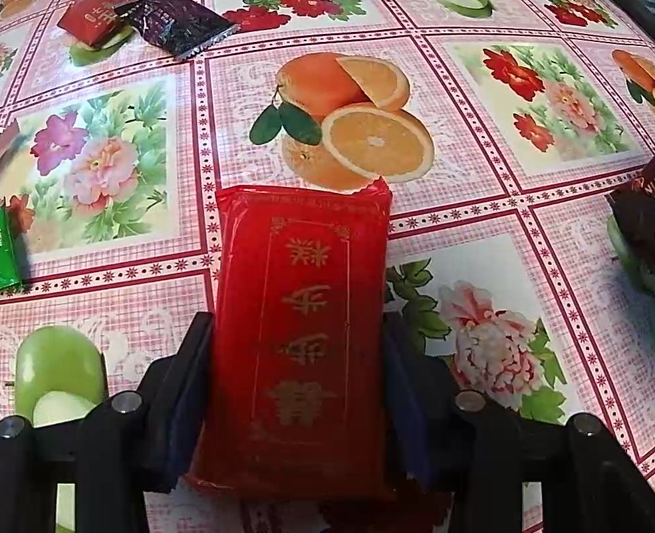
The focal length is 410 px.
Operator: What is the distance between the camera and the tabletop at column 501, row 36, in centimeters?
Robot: 21.3
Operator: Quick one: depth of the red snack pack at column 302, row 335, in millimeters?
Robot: 110
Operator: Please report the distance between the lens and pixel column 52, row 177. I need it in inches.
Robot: 5.9
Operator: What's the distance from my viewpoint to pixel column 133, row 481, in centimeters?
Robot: 6.0
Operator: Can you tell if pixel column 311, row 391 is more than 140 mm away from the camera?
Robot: no
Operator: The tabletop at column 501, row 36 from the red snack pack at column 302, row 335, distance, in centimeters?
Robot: 22.6
